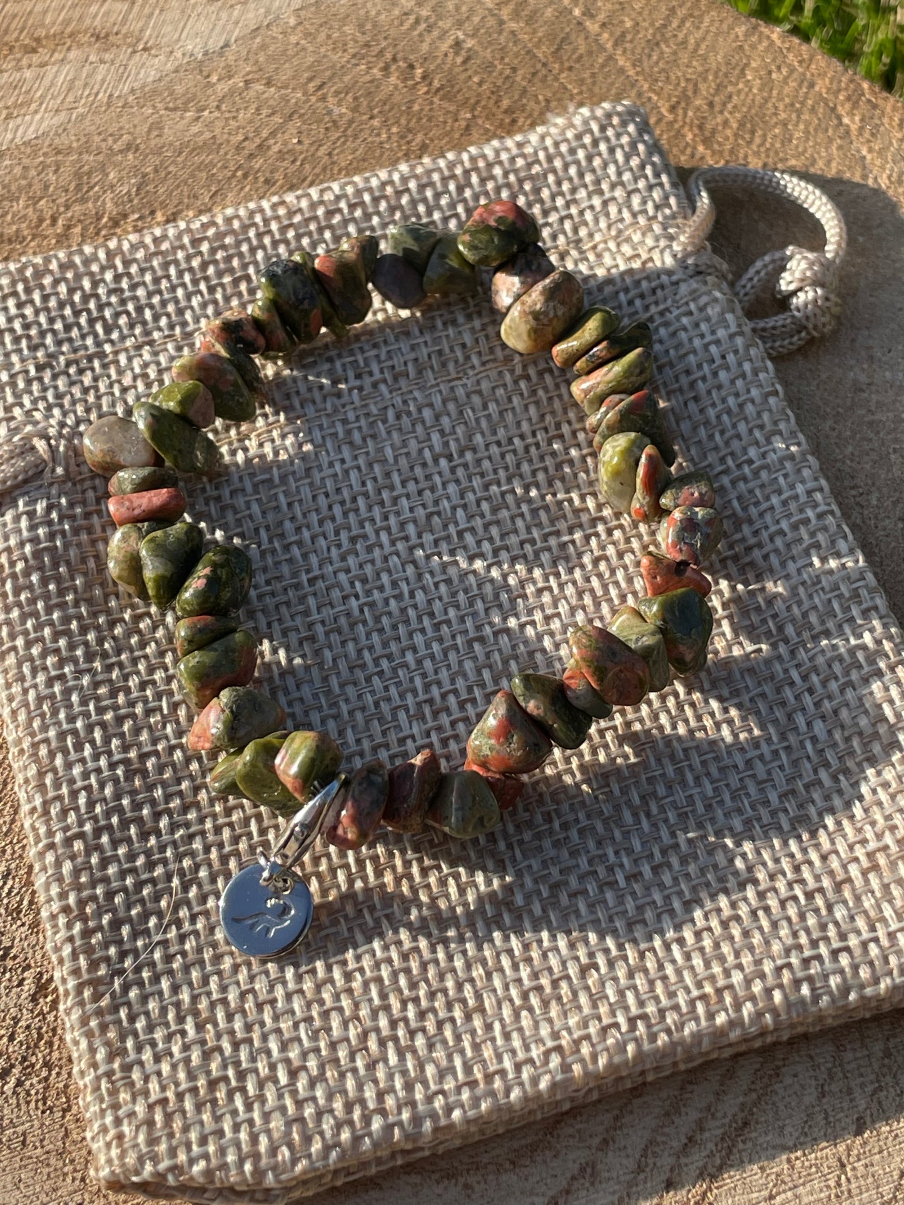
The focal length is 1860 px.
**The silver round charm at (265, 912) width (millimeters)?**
About 10 millimeters across.

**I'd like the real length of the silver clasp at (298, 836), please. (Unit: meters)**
About 0.015 meters, I think.

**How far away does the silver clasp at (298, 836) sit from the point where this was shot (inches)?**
Looks like 8.2 inches.

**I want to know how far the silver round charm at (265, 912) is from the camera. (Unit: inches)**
Around 8.2 inches.

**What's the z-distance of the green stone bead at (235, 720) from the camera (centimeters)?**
I'd estimate 21.5 centimeters.

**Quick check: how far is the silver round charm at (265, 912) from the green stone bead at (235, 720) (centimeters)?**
My estimate is 2.3 centimeters.

